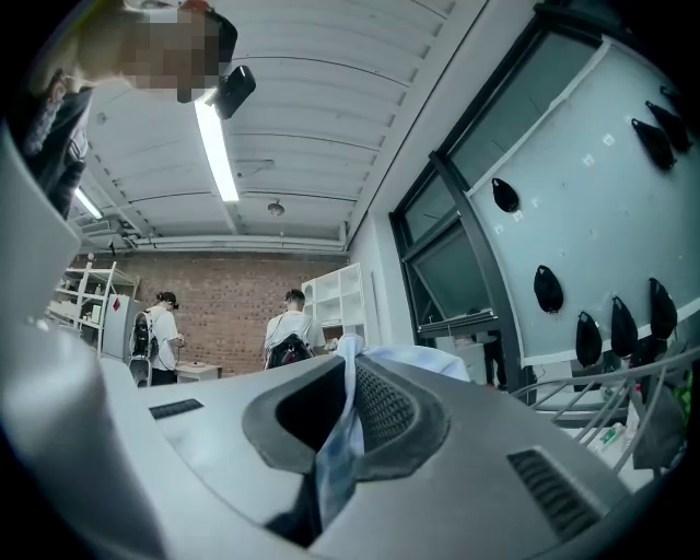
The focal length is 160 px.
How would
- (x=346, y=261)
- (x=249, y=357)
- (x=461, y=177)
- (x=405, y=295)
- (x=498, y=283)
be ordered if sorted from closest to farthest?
(x=498, y=283)
(x=461, y=177)
(x=405, y=295)
(x=249, y=357)
(x=346, y=261)

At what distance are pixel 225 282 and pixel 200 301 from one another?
513 mm

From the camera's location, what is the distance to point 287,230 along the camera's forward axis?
2713 millimetres

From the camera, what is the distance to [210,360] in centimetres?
177.9

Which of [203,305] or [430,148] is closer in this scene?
[430,148]

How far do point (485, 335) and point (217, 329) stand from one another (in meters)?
3.152

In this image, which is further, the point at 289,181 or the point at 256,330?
the point at 256,330

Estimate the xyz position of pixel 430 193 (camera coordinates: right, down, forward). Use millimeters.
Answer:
(872, -833, 1584)

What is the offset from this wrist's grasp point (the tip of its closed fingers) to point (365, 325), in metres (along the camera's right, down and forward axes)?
(0.167, 0.485, 1.454)

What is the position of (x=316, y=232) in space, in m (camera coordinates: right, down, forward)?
(-0.584, -0.675, 2.864)

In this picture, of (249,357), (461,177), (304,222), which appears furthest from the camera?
(304,222)

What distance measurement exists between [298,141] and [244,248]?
1.820m

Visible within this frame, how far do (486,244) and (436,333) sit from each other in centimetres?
82.5

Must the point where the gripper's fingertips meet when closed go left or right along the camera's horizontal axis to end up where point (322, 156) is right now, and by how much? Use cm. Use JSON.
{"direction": "left", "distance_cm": 28.9}

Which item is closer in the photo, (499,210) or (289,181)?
(499,210)

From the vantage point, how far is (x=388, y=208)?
2035 millimetres

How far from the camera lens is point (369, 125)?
128.5cm

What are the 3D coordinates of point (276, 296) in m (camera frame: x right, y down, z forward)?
(-1.139, 0.414, 2.425)

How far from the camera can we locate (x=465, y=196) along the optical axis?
105.8cm

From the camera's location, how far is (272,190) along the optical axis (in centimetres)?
192.0

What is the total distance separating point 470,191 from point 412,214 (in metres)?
0.881

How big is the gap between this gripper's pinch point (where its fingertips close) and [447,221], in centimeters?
142.6

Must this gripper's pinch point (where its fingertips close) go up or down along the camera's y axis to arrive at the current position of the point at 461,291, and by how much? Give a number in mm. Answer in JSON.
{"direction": "down", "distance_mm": 134}

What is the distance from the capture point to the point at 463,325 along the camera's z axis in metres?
1.032

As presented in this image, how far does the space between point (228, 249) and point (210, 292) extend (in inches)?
29.24

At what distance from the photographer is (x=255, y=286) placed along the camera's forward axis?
2403mm

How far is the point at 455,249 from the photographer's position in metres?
1.291
